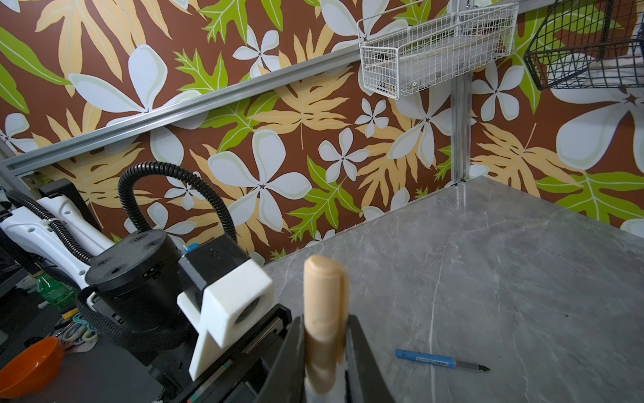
- closest to cam between the spot at (260, 315) and the blue pen at (440, 361)?
- the spot at (260, 315)
- The tan pen cap at (324, 296) and the spot at (255, 58): which one is nearer to the camera?
- the tan pen cap at (324, 296)
- Where along the depth axis is the spot at (64, 225), counting from the camera (centimetres)?
- 26.8 cm
